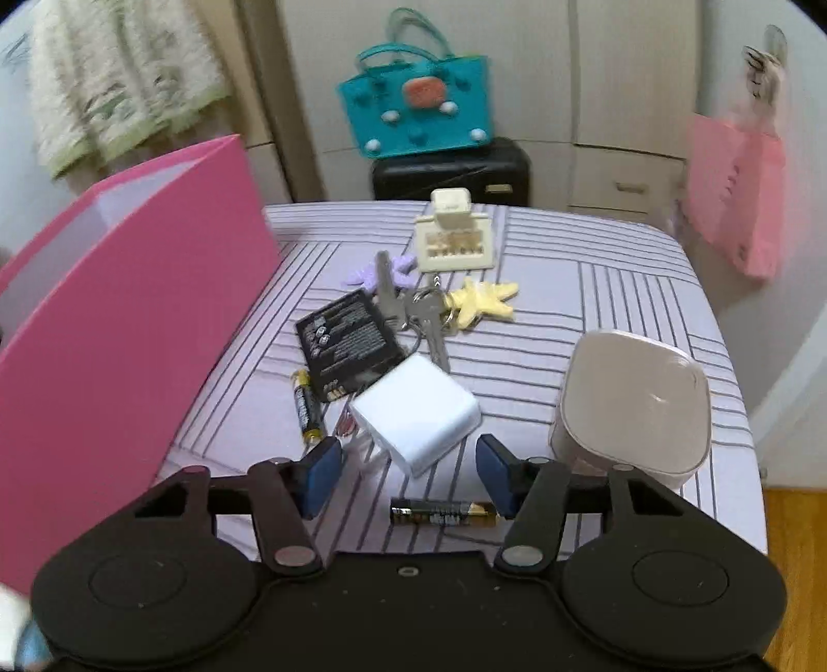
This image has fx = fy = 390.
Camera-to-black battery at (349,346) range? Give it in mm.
The camera is separated from the black battery at (349,346) by 205 mm.
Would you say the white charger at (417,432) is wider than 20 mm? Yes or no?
Yes.
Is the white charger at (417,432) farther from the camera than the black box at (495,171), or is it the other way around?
Measured from the camera, the farther of the white charger at (417,432) and the black box at (495,171) is the black box.
